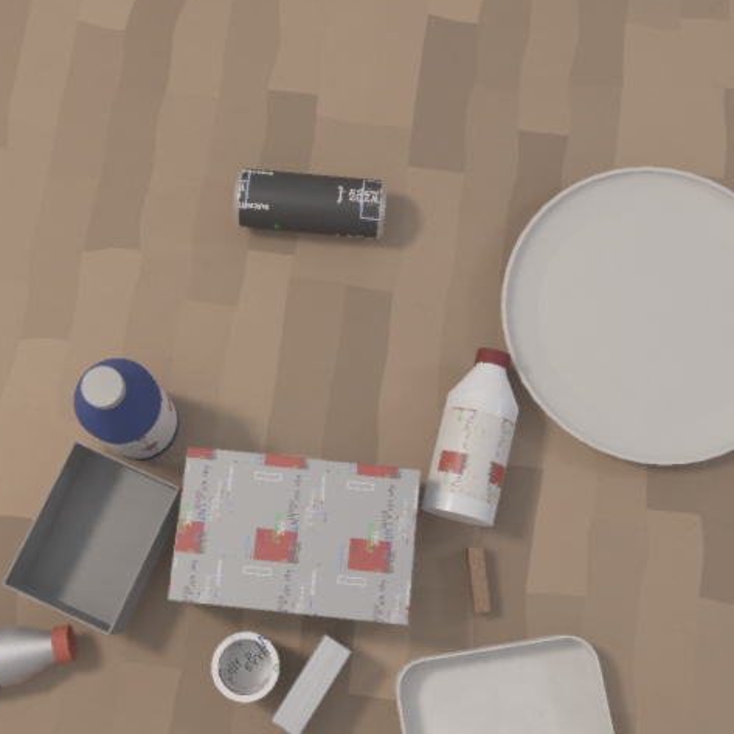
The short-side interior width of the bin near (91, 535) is 93 mm.
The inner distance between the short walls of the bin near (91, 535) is 126 mm.
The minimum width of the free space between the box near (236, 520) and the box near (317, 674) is 14 mm.
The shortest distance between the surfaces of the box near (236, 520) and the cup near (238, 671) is 19 mm.
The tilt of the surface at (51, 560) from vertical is 90 deg.
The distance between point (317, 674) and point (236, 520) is 139 mm.
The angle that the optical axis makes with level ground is 77 deg.
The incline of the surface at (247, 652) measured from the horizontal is 0 deg.
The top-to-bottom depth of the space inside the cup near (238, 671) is 49 mm.
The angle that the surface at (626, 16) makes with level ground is 0 deg.
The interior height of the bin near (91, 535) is 59 mm.
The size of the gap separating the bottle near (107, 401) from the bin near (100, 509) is 6 mm.
